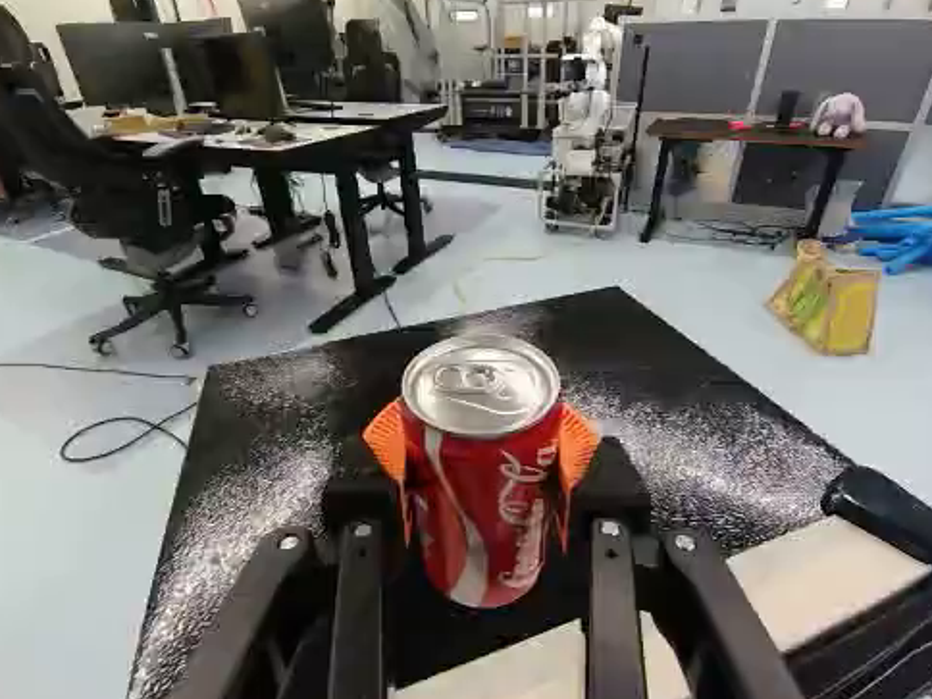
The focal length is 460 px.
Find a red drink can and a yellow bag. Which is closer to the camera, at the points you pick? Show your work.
Red drink can: pixel (480, 393), depth ≈ 15.4 cm
Yellow bag: pixel (823, 301), depth ≈ 182.7 cm
Comparison: 15.4 < 182.7
Answer: red drink can
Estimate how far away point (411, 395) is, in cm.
15.3
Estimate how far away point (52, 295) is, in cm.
238.2
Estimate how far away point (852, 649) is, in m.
0.233
